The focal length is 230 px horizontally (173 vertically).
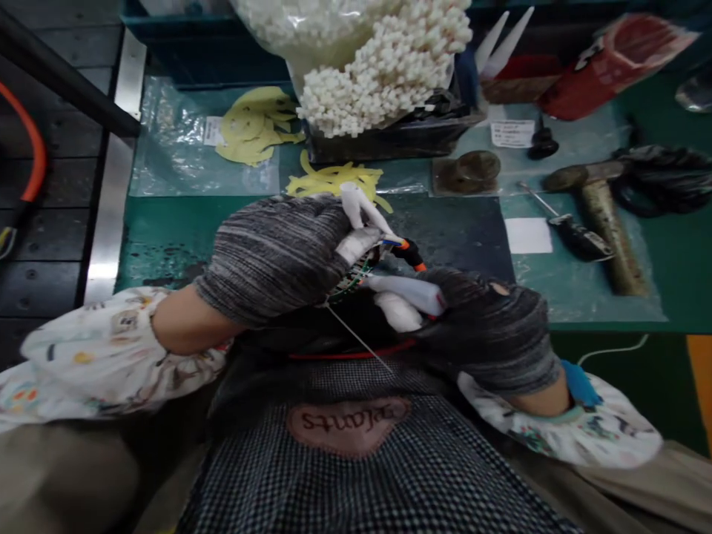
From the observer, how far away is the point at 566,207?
35.5cm

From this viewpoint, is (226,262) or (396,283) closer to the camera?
(226,262)

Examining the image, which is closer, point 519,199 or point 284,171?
point 284,171

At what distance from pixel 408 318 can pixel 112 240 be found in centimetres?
39.4

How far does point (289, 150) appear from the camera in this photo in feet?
1.025

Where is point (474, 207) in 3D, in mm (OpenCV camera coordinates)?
(148, -101, 332)

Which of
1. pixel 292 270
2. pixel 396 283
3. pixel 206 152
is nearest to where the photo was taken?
pixel 292 270

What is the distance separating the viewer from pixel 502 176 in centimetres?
34.6

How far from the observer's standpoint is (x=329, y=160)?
1.006 ft

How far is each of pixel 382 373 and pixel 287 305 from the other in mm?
261

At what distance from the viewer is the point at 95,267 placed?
26.5 centimetres

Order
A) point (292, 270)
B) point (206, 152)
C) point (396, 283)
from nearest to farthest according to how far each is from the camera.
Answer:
point (292, 270) < point (396, 283) < point (206, 152)

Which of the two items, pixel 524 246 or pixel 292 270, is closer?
pixel 292 270

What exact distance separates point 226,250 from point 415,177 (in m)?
0.287

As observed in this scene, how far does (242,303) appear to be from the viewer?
129 mm

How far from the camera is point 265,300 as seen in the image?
0.438 ft

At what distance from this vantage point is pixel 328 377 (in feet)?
1.039

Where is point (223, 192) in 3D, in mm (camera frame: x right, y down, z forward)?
(-180, -134, 290)

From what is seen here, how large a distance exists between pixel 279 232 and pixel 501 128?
387 mm

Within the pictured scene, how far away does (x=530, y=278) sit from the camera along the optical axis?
0.328 metres

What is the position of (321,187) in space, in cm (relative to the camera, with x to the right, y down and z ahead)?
(-4.7, -13.9, 30.6)

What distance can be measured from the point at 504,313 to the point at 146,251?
38.9cm

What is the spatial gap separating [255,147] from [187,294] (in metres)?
0.295
